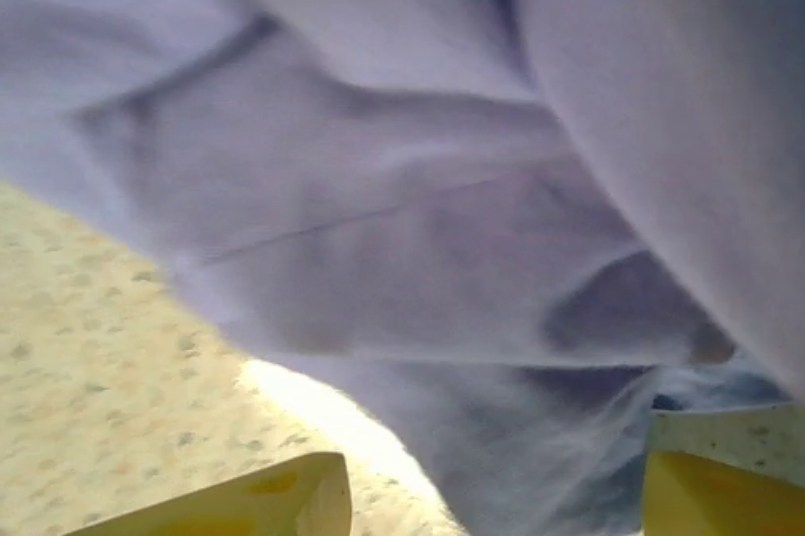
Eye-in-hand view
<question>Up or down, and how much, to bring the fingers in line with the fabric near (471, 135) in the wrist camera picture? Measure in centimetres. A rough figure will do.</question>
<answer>up 5 centimetres</answer>
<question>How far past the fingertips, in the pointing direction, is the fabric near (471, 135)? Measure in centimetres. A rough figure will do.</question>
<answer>1 centimetre</answer>
